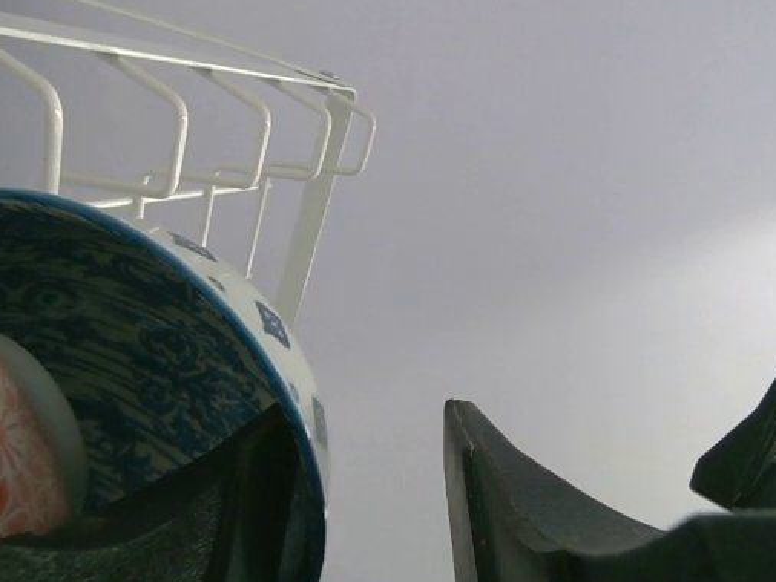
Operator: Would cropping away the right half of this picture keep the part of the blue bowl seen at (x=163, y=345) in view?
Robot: yes
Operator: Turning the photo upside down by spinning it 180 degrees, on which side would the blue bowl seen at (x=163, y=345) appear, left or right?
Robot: right
